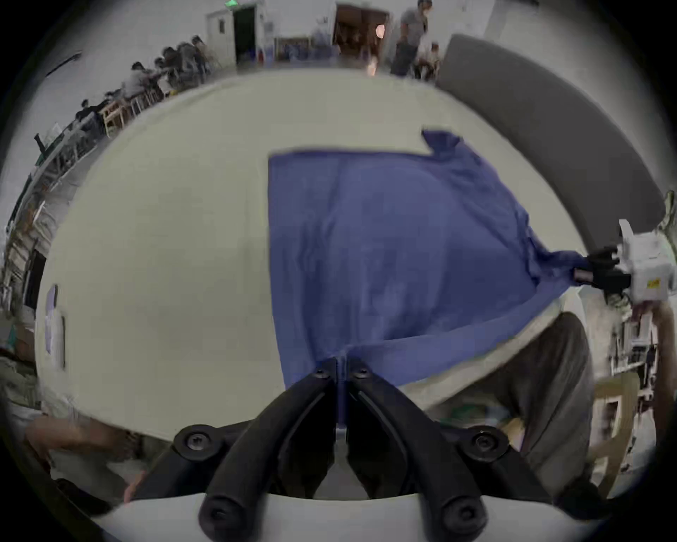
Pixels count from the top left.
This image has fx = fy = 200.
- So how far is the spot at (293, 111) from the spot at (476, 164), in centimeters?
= 48.3
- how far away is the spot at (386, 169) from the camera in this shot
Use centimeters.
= 32.4
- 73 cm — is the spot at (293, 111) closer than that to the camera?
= Yes
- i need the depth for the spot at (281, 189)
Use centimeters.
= 28.6
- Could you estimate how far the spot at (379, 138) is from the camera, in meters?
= 0.367
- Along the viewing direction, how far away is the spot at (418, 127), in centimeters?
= 42.6
